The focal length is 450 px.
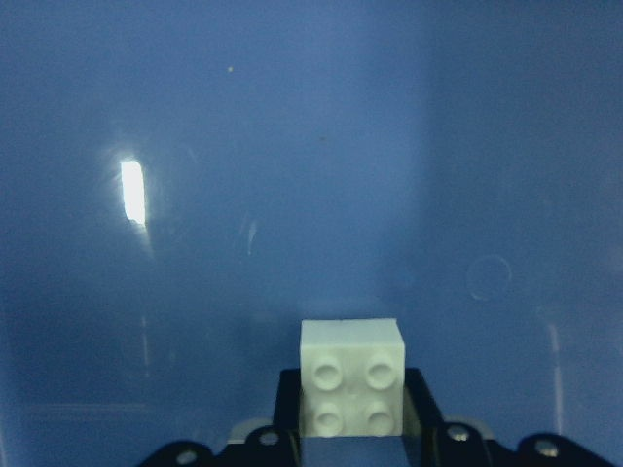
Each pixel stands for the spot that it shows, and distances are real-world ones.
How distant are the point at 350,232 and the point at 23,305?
0.11 m

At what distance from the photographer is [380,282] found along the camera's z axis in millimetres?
155

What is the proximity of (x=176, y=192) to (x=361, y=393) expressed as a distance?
87 mm

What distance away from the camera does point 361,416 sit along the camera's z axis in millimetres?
142

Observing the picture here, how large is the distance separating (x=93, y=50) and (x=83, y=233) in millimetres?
57

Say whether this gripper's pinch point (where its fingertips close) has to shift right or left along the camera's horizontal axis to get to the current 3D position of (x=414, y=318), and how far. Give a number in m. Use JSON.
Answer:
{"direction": "right", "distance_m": 0.023}

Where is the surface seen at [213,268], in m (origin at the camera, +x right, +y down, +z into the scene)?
(-0.034, 0.011, 0.151)

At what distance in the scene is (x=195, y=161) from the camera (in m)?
0.14

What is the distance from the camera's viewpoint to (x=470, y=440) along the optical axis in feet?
0.36

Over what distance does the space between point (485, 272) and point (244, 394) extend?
9.5cm

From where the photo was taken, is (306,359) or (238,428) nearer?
(306,359)

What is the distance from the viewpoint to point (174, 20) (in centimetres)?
13.5

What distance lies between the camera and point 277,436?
0.11 meters

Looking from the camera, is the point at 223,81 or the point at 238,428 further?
the point at 238,428

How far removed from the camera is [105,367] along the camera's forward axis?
0.16m

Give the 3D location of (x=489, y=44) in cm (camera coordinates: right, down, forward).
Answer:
(5.5, -6.0, 14.1)

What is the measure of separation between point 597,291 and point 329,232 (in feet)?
0.32

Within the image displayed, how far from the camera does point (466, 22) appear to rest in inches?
5.50

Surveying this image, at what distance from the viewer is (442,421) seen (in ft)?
0.39

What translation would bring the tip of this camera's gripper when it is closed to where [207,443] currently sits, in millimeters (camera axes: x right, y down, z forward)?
(-51, 18, 4)

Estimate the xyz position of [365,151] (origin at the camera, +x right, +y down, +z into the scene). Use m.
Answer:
(0.017, -0.027, 0.146)

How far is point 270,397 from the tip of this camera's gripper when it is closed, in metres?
0.03
